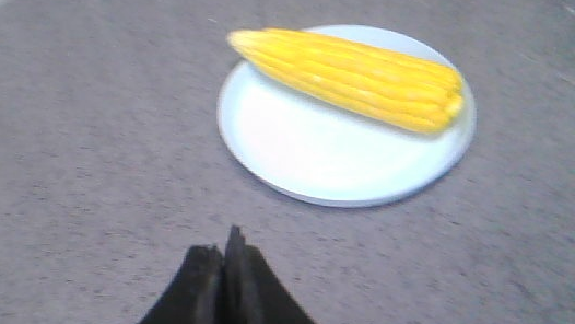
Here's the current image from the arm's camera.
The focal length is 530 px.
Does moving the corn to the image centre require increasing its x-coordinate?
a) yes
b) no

b

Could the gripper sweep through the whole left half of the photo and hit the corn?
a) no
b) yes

a

